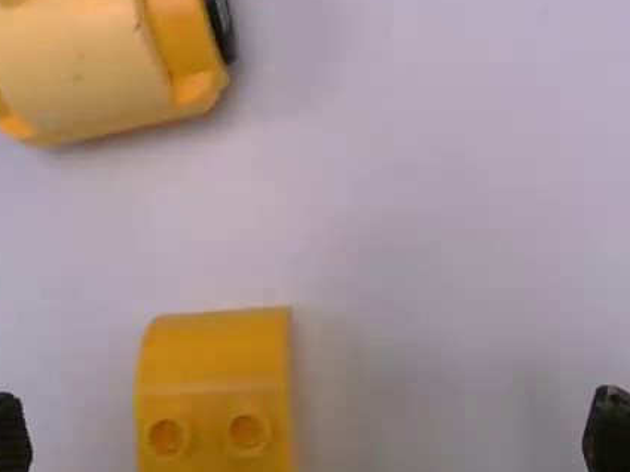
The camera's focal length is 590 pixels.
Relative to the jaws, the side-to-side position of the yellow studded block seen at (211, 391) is 0.018 m left.
